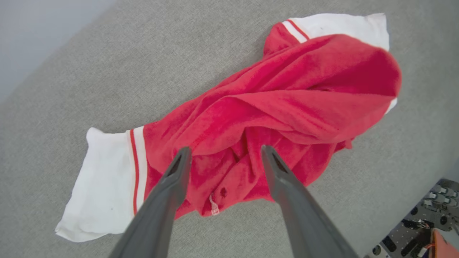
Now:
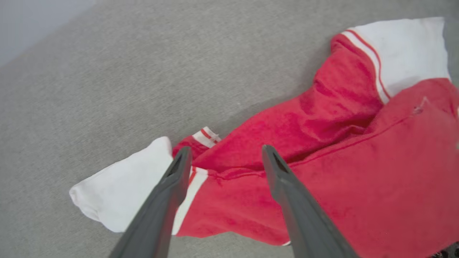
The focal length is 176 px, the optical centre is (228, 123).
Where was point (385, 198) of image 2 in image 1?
hidden
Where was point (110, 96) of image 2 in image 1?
[52, 167]
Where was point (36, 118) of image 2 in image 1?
out of view
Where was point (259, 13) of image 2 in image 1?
[168, 62]
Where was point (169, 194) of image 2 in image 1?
on the gripper
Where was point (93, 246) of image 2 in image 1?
out of view
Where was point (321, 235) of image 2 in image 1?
on the gripper
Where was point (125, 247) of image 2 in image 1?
on the gripper
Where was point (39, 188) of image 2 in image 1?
out of view
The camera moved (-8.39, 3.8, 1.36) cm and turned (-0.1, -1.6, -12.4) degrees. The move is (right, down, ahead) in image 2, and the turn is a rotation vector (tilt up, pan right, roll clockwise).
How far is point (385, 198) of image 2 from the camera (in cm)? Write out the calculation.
Same point in image 1: hidden, so can't triangulate
Depth: about 15.1 cm
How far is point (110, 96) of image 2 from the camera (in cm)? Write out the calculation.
Same point in image 1: (52, 167)
Lens distortion: too large to triangulate
Depth: about 20.0 cm
